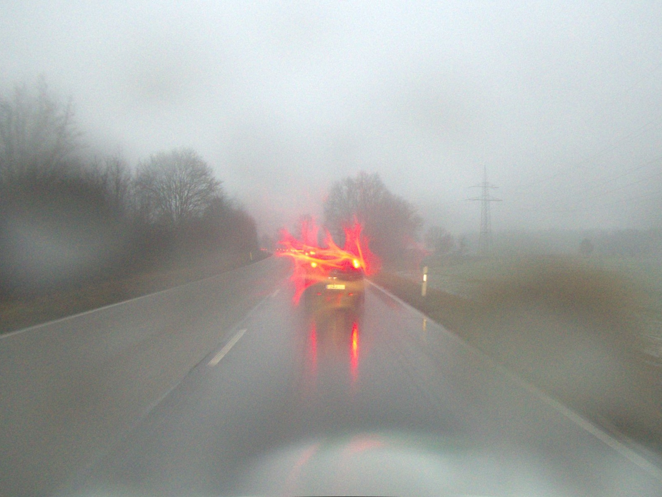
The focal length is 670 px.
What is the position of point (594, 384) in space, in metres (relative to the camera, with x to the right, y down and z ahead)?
(2.90, 1.43, 7.31)

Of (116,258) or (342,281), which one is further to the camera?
(116,258)

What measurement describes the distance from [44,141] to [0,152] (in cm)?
169

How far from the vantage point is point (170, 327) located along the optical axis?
42.1 ft

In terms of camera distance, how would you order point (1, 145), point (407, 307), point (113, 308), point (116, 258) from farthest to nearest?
point (116, 258) > point (1, 145) > point (407, 307) > point (113, 308)

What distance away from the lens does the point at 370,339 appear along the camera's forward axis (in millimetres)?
17492

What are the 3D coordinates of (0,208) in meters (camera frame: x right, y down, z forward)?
(-13.51, -1.56, 27.56)

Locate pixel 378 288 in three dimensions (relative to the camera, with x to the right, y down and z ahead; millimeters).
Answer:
(1253, 998, 17388)

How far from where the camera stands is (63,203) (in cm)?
2884

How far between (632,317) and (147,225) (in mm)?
33464

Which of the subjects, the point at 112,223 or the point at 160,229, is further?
the point at 160,229

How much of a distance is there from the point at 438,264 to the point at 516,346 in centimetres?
1059

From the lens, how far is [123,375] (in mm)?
7921

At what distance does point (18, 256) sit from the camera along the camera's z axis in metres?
25.0

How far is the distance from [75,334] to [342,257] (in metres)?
7.68

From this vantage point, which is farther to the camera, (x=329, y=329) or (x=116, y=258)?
(x=116, y=258)

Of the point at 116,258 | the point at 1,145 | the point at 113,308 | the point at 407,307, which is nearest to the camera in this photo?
the point at 113,308

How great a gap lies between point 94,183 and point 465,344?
3610cm

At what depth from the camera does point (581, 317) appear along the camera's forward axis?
42702 millimetres

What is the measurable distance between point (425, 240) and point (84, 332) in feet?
38.2

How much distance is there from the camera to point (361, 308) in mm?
17411

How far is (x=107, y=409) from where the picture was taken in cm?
643

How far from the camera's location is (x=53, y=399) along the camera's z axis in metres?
6.81
